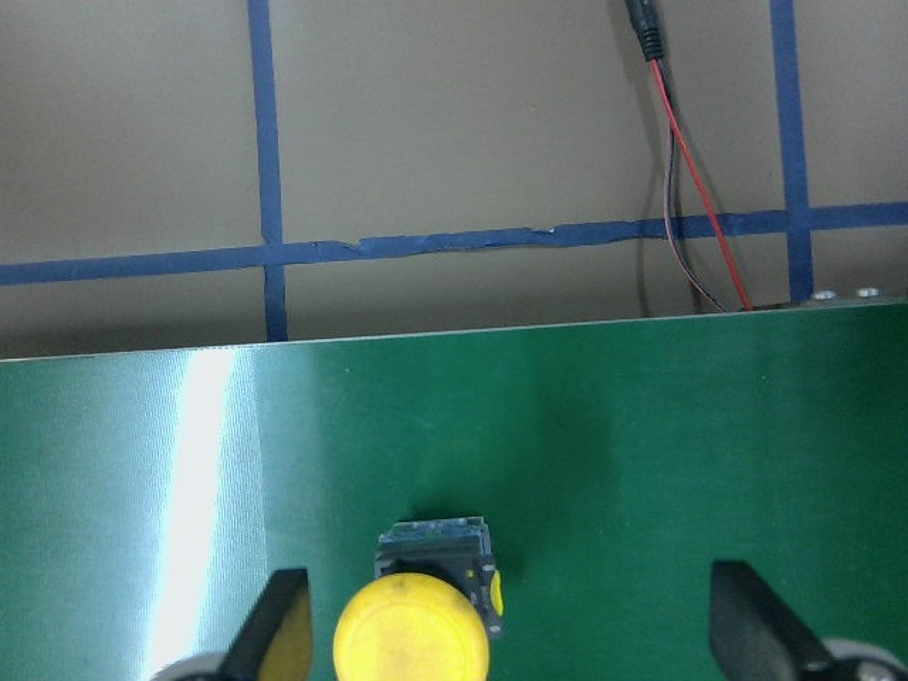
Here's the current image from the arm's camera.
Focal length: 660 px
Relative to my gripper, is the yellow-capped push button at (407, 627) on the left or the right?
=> That's left.
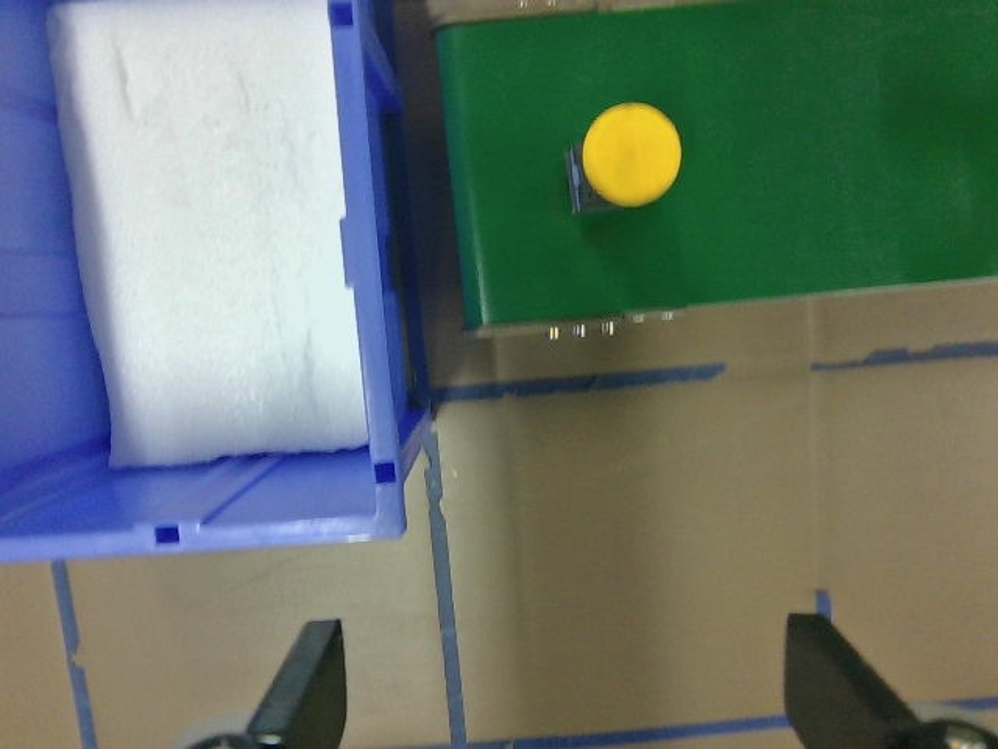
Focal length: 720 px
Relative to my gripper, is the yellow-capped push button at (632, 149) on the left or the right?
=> That's right.
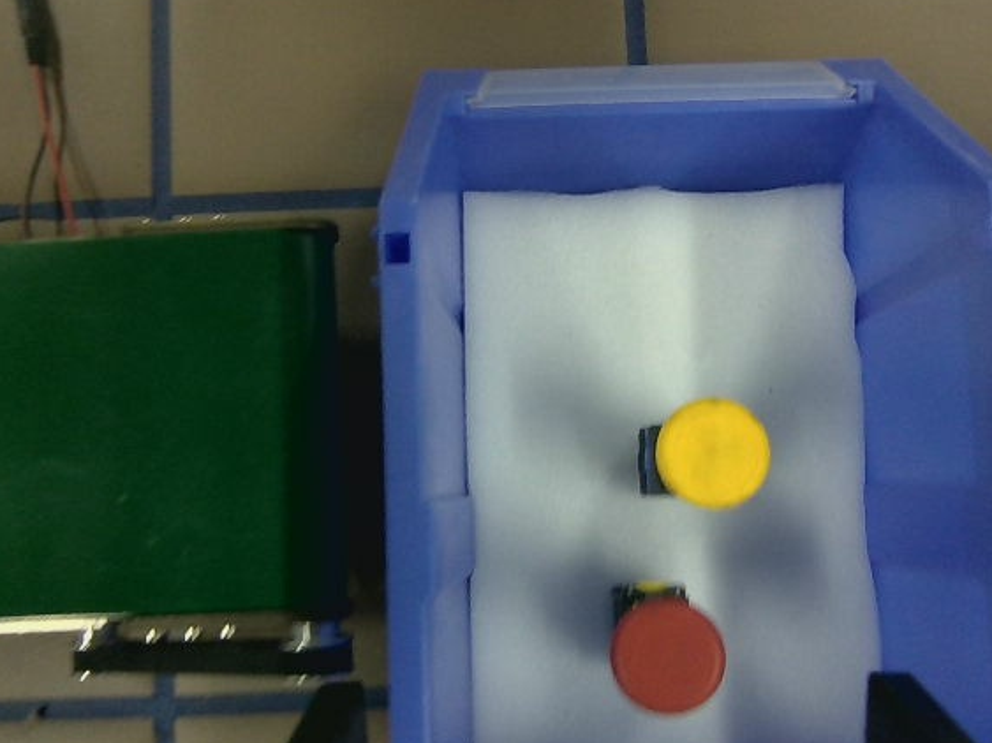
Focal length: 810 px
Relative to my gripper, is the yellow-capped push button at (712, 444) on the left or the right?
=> That's right.
